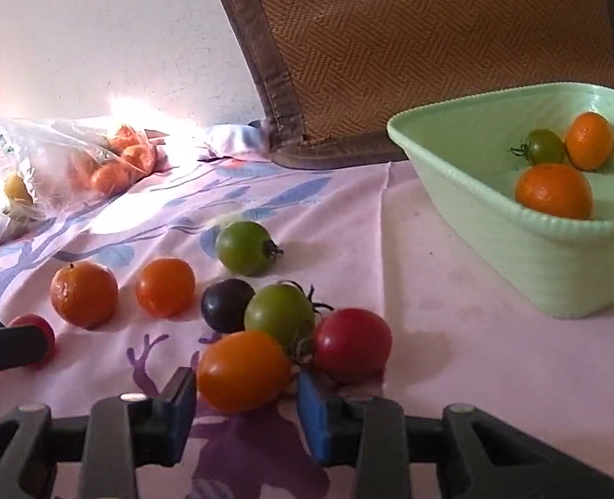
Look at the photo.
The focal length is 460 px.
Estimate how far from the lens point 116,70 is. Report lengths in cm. 45.7 cm.
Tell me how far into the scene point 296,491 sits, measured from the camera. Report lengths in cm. 13.3 cm.
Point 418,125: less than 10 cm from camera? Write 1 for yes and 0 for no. 0
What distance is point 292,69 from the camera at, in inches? 16.6 in.
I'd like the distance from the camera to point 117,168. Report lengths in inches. 17.3 in.
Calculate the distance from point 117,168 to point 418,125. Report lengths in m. 0.311 m.
